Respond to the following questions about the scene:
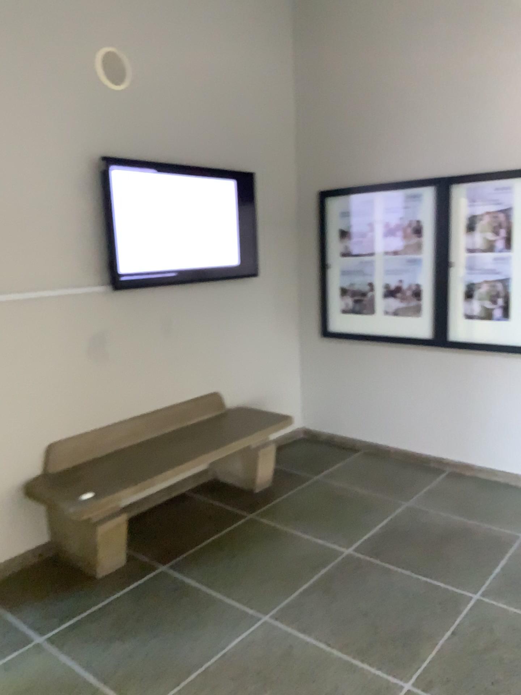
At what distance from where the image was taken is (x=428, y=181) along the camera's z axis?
3.89 meters

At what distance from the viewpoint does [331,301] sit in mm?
4492

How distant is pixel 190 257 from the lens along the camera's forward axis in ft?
12.4

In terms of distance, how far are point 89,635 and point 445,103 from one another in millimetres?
3604

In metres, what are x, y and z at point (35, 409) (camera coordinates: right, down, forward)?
(-1.18, 0.37, 3.08)

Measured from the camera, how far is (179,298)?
3.83m

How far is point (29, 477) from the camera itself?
10.1 feet

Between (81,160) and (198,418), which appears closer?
(81,160)

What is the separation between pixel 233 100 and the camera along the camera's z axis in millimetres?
4039

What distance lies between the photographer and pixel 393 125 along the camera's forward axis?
400cm

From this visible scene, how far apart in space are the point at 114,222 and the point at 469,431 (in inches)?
106

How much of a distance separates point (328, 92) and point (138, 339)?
232cm

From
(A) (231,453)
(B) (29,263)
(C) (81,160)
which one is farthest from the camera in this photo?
(A) (231,453)

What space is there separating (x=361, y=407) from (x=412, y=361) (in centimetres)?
59

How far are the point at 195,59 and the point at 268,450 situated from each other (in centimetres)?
256

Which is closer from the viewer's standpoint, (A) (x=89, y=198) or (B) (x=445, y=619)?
(B) (x=445, y=619)

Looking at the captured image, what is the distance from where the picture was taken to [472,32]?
11.9 feet

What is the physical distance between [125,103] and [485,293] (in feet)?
8.29

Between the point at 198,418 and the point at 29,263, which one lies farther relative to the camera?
the point at 198,418

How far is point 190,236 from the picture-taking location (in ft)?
12.3

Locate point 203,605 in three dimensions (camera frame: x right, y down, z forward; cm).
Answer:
(-26, 121, 267)

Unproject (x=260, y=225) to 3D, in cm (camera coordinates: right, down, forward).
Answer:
(1, -85, 436)

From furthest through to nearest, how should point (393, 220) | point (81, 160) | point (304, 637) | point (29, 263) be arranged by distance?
point (393, 220) > point (81, 160) > point (29, 263) > point (304, 637)
